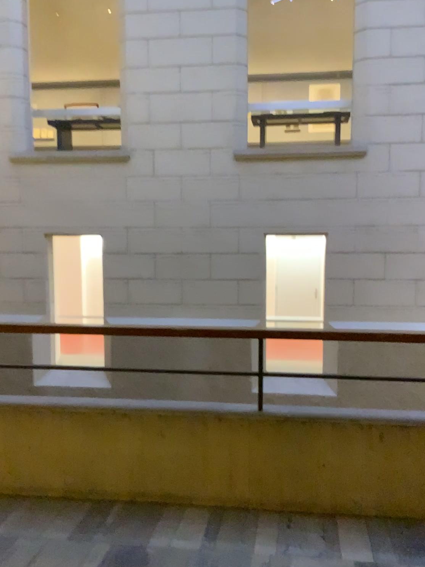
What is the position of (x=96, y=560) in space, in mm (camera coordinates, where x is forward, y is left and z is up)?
(2611, 502, -1202)

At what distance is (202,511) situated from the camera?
10.2 ft

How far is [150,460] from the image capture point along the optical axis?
3.24m

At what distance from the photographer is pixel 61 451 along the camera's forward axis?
3.31 metres

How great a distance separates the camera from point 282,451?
124 inches

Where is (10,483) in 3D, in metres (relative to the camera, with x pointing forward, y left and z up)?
(3.35, 1.12, -1.11)

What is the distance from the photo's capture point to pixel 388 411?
3074 millimetres

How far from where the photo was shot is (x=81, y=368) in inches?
134

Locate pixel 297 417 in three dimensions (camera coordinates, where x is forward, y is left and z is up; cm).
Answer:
(312, -43, -69)

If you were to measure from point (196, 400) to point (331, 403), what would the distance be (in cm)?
70

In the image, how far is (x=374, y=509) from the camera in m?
3.08

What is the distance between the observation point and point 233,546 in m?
2.75

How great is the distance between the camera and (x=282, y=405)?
315 cm
